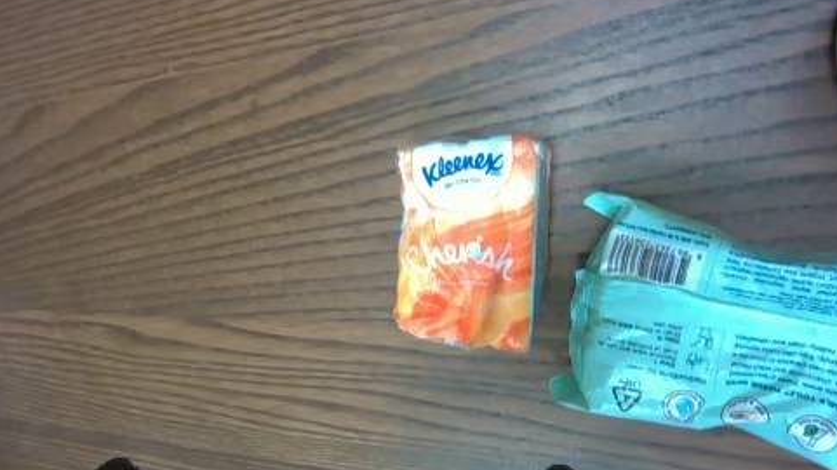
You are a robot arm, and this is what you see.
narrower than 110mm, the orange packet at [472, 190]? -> Yes.
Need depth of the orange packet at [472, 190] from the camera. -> About 19.6cm.
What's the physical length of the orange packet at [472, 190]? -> About 7.4cm.
